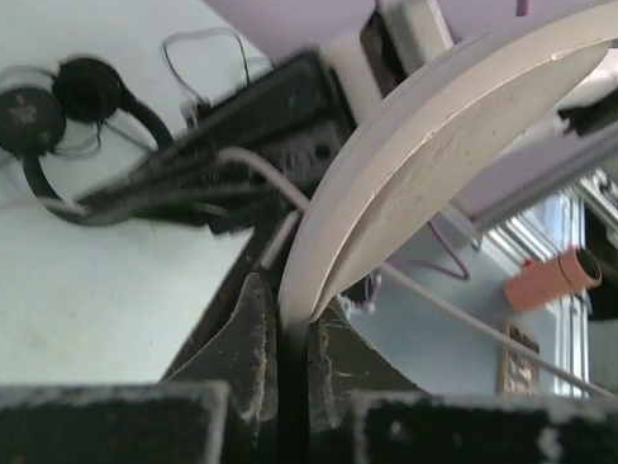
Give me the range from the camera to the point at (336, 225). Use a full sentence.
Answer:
From the look of it, the point at (336, 225) is 105 mm from the camera.
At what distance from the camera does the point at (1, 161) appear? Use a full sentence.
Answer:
Measured from the camera, the point at (1, 161) is 512 mm away.
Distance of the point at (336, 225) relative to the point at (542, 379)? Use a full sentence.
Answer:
The point at (336, 225) lies at a distance from the point at (542, 379) of about 855 mm.
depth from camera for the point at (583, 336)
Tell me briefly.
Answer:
The depth of the point at (583, 336) is 999 mm.
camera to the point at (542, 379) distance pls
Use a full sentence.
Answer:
The distance from the camera to the point at (542, 379) is 848 mm.
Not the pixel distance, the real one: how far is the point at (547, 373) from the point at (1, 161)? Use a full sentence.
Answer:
The 3D distance between the point at (547, 373) and the point at (1, 161) comes to 810 mm.
